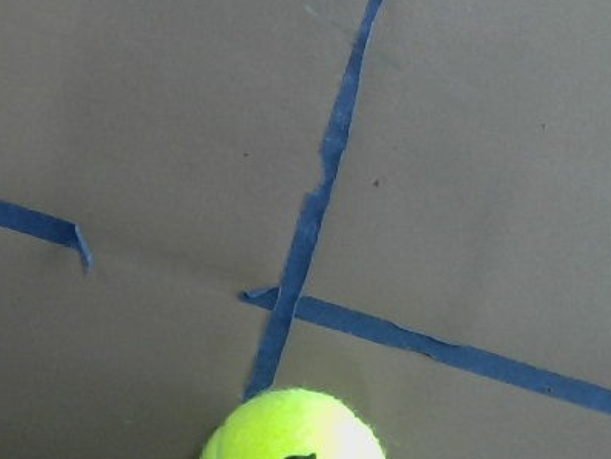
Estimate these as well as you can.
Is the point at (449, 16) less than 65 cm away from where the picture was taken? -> Yes
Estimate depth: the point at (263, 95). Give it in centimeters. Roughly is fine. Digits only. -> 29
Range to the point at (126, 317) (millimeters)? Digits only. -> 288
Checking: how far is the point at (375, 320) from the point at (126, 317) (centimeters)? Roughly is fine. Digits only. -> 10
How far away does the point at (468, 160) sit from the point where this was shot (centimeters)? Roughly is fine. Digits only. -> 30
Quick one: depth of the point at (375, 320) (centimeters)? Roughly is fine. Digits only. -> 29
